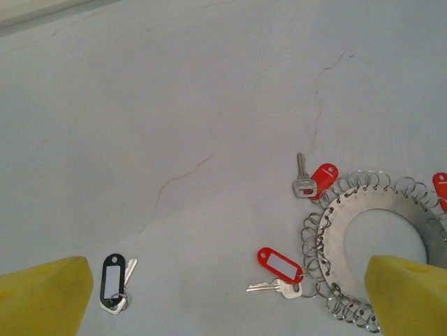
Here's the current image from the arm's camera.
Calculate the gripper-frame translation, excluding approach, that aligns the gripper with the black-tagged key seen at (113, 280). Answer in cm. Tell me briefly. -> Shift it 11.1cm to the left and 14.4cm down.
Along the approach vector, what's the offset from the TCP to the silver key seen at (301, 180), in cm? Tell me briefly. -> 20.1cm.
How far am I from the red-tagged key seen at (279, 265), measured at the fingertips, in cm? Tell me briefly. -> Around 19.9cm to the red-tagged key seen at (279, 265).
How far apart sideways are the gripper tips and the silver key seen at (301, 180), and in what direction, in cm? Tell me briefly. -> About 8.3cm to the right, I think.
